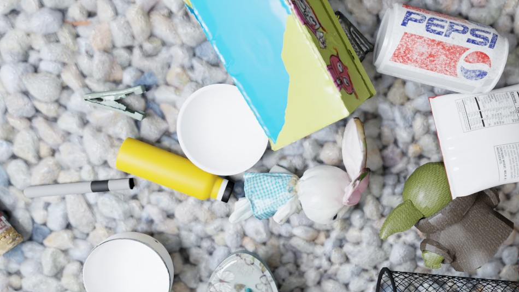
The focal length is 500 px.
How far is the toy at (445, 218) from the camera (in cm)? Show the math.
Edges: (405, 182), (507, 239)
Physical size parallel to the image plane: about 14.8 cm
Size in pixels = sqrt((507 - 405)^2 + (239 - 182)^2) = 117 px
Depth = focal length * physical size / size in pixels = 500 * 14.8 / 117 = 63.2 cm
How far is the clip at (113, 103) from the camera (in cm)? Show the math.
Edges: (85, 94), (141, 94)
Physical size parallel to the image plane: about 7.0 cm
Size in pixels = 141 - 85 = 56 px
Depth = focal length * physical size / size in pixels = 500 * 7.0 / 56 = 62.5 cm
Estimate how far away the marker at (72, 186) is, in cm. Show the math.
Edges: (23, 193), (134, 183)
Physical size parallel to the image plane: about 14.6 cm
Size in pixels = sqrt((134 - 23)^2 + (193 - 183)^2) = 111 px
Depth = focal length * physical size / size in pixels = 500 * 14.6 / 111 = 65.8 cm
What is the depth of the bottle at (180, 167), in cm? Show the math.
Edges: (118, 151), (231, 192)
Physical size parallel to the image plane: about 15.1 cm
Size in pixels = sqrt((231 - 118)^2 + (192 - 151)^2) = 120 px
Depth = focal length * physical size / size in pixels = 500 * 15.1 / 120 = 62.9 cm
